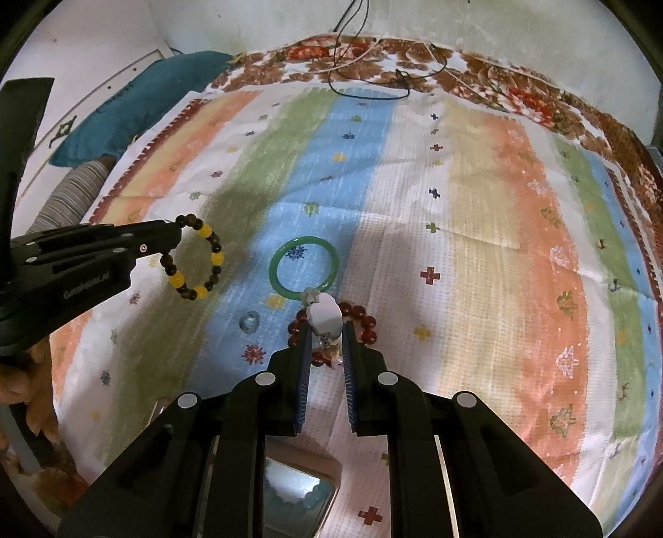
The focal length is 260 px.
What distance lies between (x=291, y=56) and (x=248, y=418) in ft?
3.040

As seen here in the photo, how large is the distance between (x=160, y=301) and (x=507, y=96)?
848 millimetres

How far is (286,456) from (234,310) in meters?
0.153

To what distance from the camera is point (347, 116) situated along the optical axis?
408 millimetres

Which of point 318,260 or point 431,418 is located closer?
point 431,418

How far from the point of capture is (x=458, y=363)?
0.640 feet

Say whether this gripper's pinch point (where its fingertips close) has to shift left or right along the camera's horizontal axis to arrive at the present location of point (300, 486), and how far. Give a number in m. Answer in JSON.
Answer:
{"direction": "left", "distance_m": 0.027}

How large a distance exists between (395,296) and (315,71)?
2.161ft

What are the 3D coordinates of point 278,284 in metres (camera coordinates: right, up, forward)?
(-0.053, -0.014, 0.257)

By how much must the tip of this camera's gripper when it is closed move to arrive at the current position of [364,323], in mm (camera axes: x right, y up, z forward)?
(28, -10, 91)

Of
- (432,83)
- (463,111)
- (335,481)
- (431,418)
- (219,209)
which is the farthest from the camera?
(432,83)

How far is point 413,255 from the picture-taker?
25.2 centimetres

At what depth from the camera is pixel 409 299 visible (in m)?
0.230

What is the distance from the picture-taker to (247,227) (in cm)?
29.8

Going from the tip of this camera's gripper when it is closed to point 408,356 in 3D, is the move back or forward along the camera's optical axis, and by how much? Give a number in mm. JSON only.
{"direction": "forward", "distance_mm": 76}

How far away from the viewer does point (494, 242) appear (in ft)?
0.817

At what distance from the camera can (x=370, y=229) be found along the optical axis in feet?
0.899

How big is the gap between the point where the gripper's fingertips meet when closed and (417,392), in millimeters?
65

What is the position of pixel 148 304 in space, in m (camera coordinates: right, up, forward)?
(-0.222, -0.042, 0.251)

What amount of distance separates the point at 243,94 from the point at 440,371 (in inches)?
28.62

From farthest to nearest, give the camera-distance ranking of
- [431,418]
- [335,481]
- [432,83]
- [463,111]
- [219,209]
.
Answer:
[432,83]
[463,111]
[219,209]
[335,481]
[431,418]

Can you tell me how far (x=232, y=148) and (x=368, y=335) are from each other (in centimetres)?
39.0

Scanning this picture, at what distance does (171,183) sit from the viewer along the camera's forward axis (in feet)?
1.219

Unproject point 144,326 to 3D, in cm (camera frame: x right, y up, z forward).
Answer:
(-21.8, -6.5, 23.6)

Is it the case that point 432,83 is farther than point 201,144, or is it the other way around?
point 432,83

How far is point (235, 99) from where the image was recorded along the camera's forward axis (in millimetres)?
523

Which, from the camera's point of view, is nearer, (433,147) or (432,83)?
(433,147)
